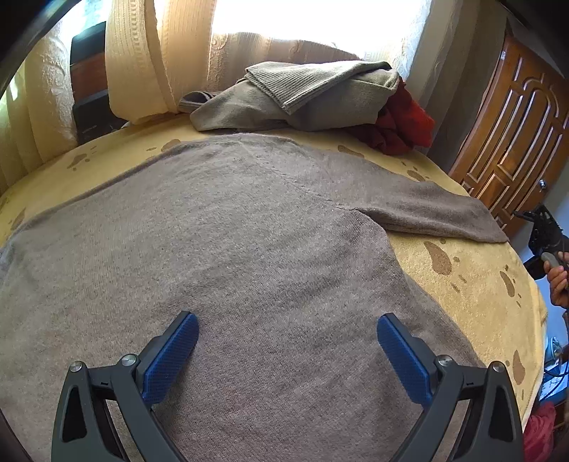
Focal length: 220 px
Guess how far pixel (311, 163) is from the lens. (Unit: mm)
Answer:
219 mm
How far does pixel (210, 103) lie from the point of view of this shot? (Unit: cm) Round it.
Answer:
24 cm
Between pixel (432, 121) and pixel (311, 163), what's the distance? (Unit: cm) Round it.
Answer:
28 cm
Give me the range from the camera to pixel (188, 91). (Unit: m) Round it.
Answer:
0.24 m
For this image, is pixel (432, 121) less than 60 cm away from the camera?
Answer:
Yes
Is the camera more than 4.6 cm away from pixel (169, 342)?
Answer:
Yes
